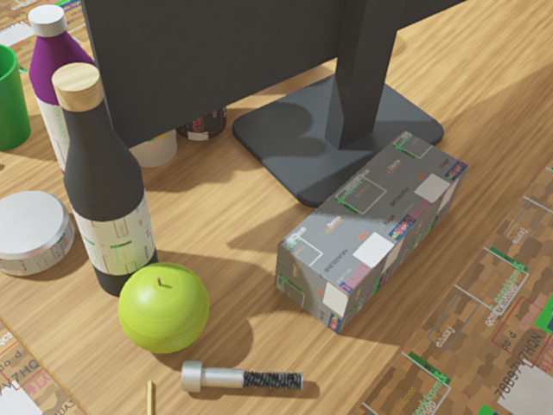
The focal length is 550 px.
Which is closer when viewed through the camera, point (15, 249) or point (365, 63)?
point (15, 249)

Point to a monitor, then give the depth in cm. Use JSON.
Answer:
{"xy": [253, 53], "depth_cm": 49.5}

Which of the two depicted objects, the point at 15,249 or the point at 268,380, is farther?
the point at 15,249

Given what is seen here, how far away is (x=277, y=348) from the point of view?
49.3 cm

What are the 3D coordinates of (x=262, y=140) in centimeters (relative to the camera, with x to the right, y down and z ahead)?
(-1.7, -7.9, 65.1)

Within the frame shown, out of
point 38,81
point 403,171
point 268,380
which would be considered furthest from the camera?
point 403,171

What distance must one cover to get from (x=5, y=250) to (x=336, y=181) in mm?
343

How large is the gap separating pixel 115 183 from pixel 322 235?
185mm

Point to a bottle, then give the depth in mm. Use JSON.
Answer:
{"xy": [103, 182], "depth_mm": 405}

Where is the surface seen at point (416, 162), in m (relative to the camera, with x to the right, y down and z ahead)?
(0.139, -0.044, 0.555)

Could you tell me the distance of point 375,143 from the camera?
658mm

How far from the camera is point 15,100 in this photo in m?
0.60

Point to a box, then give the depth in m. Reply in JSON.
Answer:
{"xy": [366, 229], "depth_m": 0.497}

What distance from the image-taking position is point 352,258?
476mm

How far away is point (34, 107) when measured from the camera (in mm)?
684

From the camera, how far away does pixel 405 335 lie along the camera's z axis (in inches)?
20.03

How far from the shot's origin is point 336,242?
48.6 centimetres

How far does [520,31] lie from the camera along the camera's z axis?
847 millimetres

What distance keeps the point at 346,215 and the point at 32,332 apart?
302 mm

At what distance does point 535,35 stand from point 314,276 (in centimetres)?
59.9
